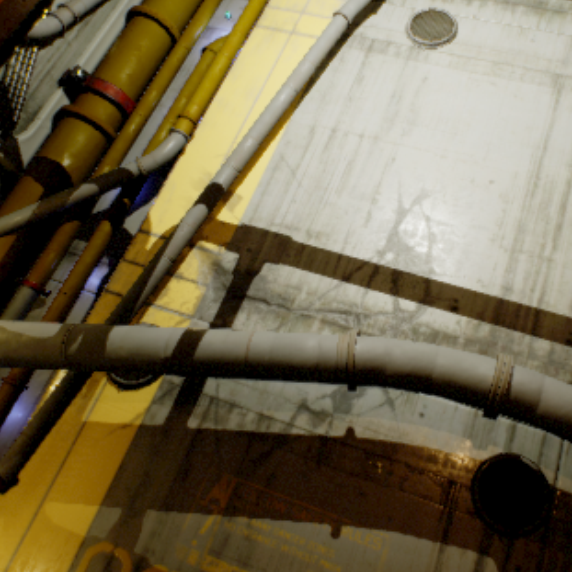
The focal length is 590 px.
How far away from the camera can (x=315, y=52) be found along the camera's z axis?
27.7ft

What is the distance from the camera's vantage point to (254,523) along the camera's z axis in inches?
261

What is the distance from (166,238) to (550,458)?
5580 millimetres

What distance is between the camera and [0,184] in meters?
9.29

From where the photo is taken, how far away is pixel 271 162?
8503 millimetres

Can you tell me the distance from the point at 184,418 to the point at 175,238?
2.22 meters

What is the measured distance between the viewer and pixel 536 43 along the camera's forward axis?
27.7 ft

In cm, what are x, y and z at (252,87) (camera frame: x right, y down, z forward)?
(-48, -312, 916)

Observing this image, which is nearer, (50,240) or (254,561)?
(254,561)

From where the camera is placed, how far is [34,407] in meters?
8.22

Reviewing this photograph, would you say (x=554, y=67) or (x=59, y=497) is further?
(x=554, y=67)

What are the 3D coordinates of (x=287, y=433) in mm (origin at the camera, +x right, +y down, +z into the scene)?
(63, 1669, 6926)

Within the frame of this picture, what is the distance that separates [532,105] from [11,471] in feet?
26.5

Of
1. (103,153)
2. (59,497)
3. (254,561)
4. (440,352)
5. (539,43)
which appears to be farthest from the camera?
(103,153)

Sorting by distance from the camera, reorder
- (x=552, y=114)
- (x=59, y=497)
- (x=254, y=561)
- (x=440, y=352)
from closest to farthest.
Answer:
(x=440, y=352) → (x=254, y=561) → (x=59, y=497) → (x=552, y=114)

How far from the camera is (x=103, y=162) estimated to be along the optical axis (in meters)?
9.13

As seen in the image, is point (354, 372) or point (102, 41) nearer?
point (354, 372)

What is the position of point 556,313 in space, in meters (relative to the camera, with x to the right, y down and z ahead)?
(3.29, 0.33, 6.79)

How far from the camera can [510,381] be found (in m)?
5.43

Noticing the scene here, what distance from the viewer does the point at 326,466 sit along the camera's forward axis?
22.0 feet

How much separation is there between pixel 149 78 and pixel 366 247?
4.98 m

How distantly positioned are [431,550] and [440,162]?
486 cm

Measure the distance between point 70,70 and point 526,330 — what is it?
25.5 feet
